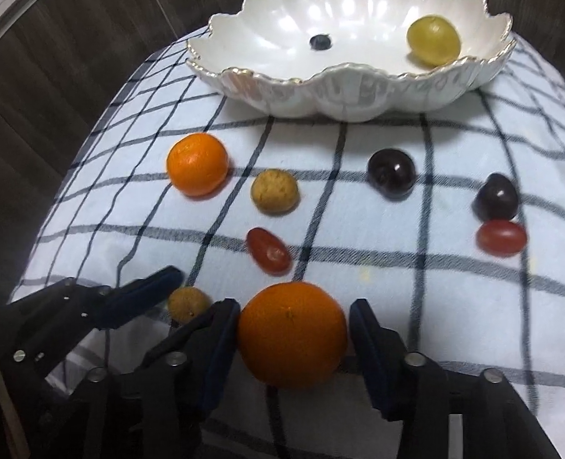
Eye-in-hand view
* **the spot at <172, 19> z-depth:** 0.408 m
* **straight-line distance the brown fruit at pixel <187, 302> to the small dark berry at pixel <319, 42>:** 0.262 m
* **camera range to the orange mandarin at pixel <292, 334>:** 0.095 m
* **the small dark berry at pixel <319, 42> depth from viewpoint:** 0.237 m
